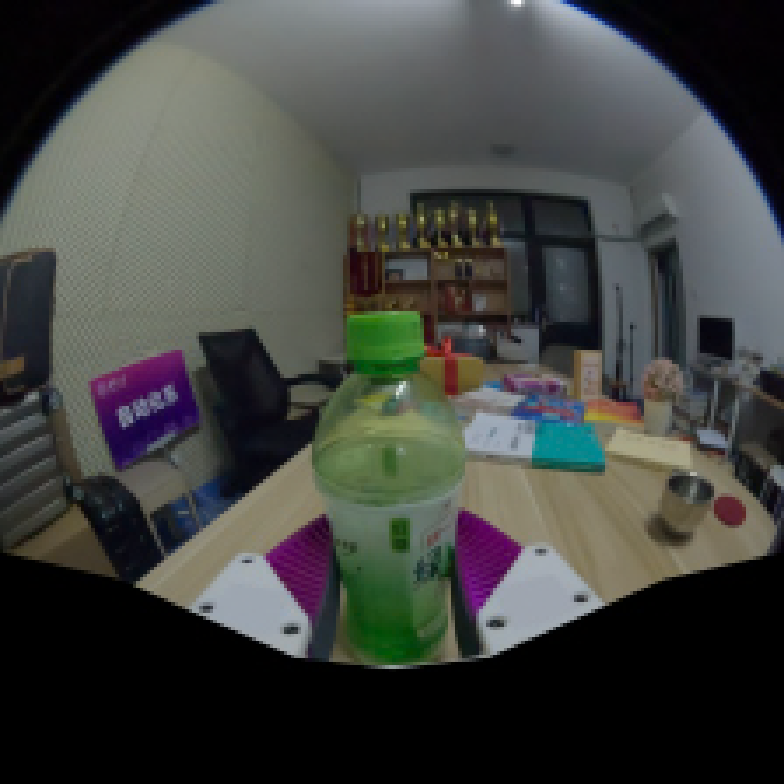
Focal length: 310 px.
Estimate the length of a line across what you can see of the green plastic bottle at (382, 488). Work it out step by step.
True size ≈ 4.9 cm
Edges: (316, 488), (460, 488)
Size in the image = 460 − 316 = 144 px
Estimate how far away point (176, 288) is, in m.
1.208
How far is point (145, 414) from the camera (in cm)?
101.2
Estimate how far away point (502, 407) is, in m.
0.694
